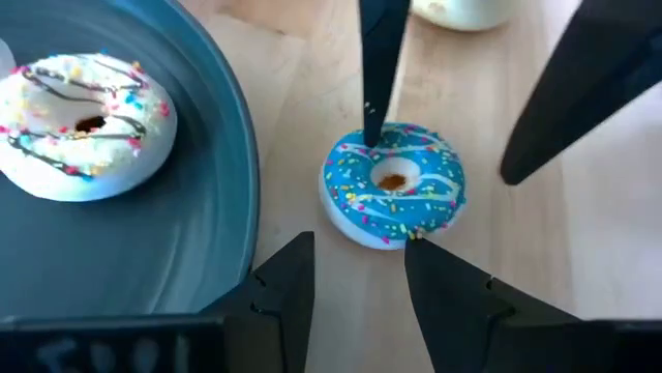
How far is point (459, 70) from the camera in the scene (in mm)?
162

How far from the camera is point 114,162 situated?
0.320ft

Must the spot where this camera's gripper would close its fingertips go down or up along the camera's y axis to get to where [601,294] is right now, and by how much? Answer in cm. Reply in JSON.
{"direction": "down", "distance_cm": 2.2}

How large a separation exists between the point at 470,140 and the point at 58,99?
0.151 metres

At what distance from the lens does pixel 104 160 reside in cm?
9.6

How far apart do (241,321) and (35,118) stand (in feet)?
0.334

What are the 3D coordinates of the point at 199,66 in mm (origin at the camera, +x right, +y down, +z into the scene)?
(-48, -43, 118)

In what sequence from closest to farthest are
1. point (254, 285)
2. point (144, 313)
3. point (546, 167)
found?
point (254, 285)
point (144, 313)
point (546, 167)

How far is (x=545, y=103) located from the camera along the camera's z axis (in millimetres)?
111

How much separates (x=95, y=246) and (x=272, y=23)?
0.117 metres

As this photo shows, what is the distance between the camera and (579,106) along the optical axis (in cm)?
9.8

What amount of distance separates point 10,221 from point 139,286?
4.5 cm

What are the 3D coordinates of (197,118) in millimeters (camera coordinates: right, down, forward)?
(-49, -25, 119)

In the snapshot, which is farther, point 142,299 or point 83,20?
point 83,20

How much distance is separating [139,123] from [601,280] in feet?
0.587

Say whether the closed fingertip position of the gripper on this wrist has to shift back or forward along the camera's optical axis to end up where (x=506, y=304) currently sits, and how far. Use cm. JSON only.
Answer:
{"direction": "back", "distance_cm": 4.6}

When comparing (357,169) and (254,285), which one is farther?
(357,169)

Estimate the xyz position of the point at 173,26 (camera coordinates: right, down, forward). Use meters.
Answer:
(-0.057, -0.058, 0.118)

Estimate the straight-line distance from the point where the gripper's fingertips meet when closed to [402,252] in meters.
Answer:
0.022

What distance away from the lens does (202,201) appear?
0.111 metres

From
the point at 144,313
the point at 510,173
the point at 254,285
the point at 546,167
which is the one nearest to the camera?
the point at 254,285

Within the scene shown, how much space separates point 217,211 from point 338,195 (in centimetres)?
3.9

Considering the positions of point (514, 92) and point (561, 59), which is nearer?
point (561, 59)

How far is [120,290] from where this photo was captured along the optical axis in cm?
10.0

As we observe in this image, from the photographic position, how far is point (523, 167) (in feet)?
0.376

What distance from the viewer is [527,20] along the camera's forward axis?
18.2 cm

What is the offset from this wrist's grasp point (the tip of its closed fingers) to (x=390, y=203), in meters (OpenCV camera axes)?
(0.008, -0.015, -0.003)
